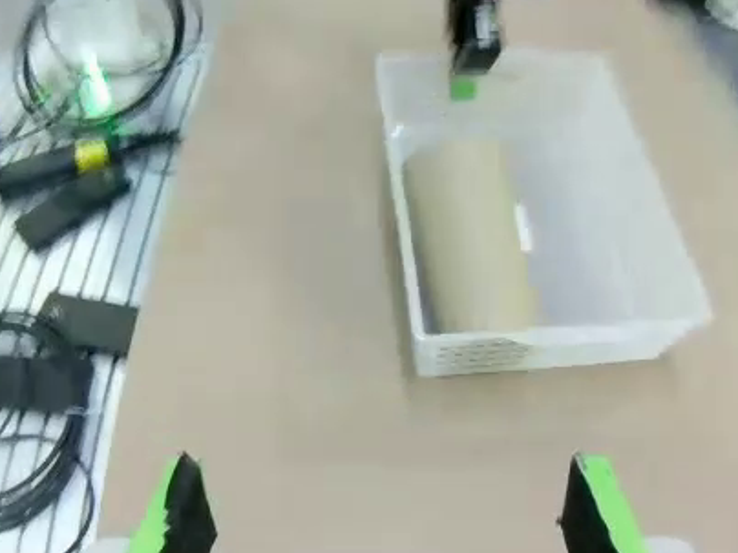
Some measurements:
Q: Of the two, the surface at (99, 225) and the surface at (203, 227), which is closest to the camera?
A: Going with the surface at (203, 227).
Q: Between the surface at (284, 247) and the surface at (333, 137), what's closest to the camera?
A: Going with the surface at (284, 247).
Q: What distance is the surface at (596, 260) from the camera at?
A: Roughly 0.542 meters.
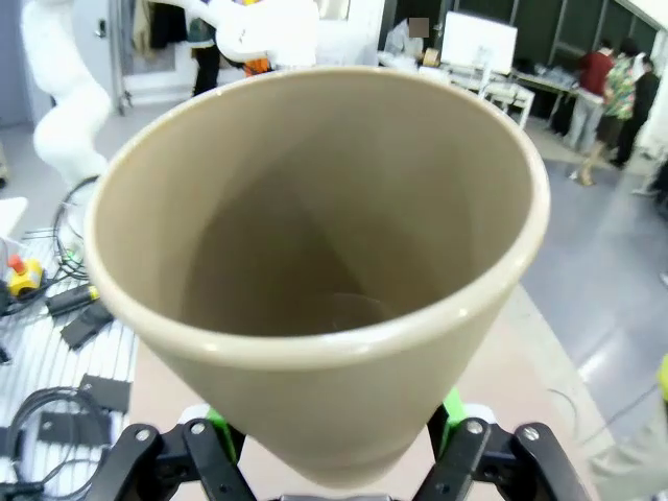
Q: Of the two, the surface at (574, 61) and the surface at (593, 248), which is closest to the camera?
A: Going with the surface at (593, 248).
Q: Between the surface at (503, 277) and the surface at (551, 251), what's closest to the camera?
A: Going with the surface at (503, 277).
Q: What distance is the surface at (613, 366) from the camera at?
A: Roughly 1.612 meters.
